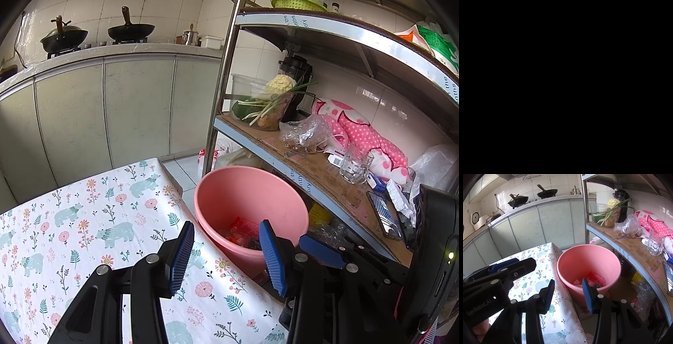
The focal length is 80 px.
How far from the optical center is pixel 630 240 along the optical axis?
0.29 metres

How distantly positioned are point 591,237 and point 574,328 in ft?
3.99

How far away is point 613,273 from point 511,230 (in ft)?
3.72

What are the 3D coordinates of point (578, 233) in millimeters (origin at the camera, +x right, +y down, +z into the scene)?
(143, -382, 1093)

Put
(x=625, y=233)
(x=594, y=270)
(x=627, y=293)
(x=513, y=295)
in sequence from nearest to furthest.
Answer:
(x=513, y=295), (x=625, y=233), (x=594, y=270), (x=627, y=293)

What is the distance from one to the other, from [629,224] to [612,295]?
48.5cm

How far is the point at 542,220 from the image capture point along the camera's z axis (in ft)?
2.82

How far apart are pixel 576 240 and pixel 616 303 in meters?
1.15

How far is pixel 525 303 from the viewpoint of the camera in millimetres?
67

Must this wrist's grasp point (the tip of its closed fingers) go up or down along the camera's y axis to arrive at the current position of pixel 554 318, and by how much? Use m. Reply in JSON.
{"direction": "down", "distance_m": 0.096}

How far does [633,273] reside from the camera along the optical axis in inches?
17.45

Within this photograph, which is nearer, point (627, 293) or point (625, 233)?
point (625, 233)

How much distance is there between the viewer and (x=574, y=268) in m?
0.37

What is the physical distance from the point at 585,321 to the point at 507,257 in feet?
2.21

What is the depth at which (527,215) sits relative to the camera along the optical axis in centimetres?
76.3

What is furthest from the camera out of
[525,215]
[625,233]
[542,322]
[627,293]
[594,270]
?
[525,215]

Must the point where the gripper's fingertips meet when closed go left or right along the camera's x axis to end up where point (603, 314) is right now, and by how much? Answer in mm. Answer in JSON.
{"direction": "right", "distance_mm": 28}

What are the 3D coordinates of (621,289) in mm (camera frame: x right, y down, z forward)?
(415, 230, 502)

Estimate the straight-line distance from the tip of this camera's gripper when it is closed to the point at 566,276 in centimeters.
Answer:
19.3

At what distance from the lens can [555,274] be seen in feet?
0.82

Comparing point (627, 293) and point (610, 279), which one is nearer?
point (610, 279)

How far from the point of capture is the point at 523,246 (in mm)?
982

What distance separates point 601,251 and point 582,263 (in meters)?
0.11

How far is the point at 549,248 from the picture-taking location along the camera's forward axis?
36.6 centimetres

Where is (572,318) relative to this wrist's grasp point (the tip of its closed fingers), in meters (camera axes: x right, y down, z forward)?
(0.007, 0.089, 0.012)

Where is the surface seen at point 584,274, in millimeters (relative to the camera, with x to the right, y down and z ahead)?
(82, 73, 407)

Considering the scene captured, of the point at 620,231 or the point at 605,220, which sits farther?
the point at 605,220
